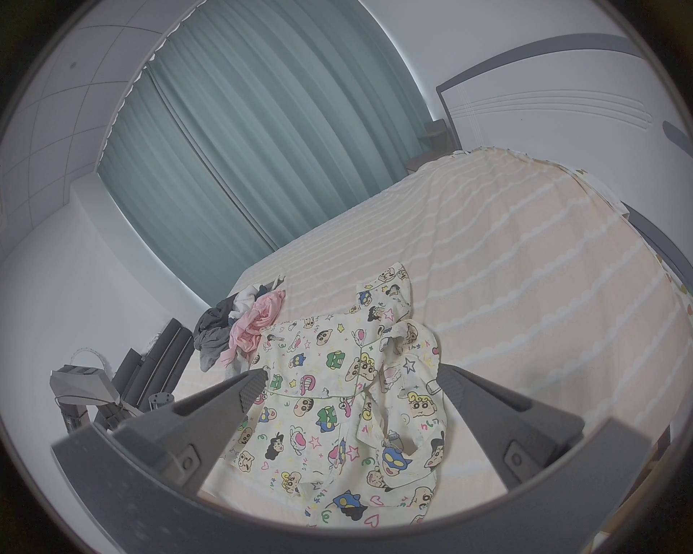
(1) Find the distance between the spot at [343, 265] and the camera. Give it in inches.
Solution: about 27.5 inches
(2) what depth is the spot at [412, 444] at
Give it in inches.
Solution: about 7.5 inches
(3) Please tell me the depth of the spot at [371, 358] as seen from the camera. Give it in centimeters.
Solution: about 31.5 centimeters
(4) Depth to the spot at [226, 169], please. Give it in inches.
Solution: about 50.3 inches
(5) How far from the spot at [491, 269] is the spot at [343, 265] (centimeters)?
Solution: about 48.6 centimeters
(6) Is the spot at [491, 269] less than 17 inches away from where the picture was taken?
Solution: yes
